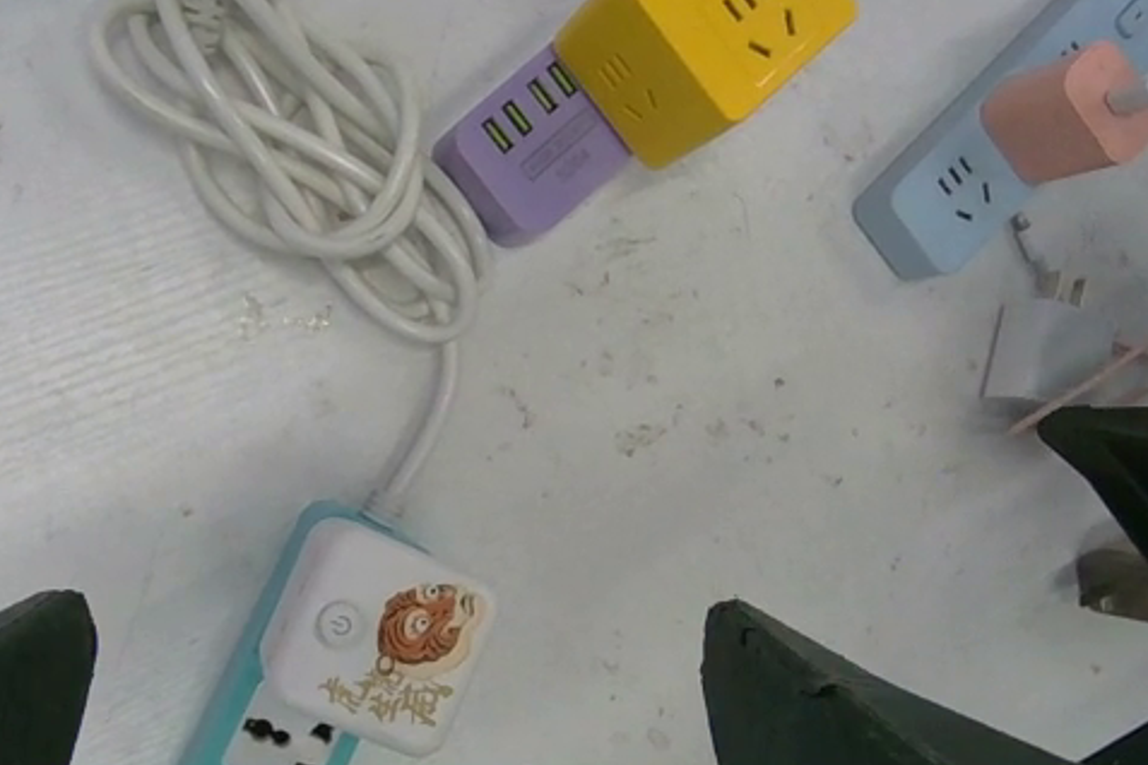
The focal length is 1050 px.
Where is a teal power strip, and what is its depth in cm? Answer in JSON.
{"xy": [268, 758], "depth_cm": 35.9}
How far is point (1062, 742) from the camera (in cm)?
47.4
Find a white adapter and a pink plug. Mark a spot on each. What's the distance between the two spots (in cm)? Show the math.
White adapter: pixel (381, 621), depth ~ 30.1 cm
Pink plug: pixel (1069, 116), depth ~ 37.1 cm
Offset across the image ~ 29.9 cm
Depth offset = 37.1 - 30.1 = 7.0 cm
Straight-line distance = sqrt(offset across the image**2 + depth offset**2) = sqrt(29.9**2 + 7.0**2) = 30.7 cm
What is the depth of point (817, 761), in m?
0.10
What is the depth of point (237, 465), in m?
0.38
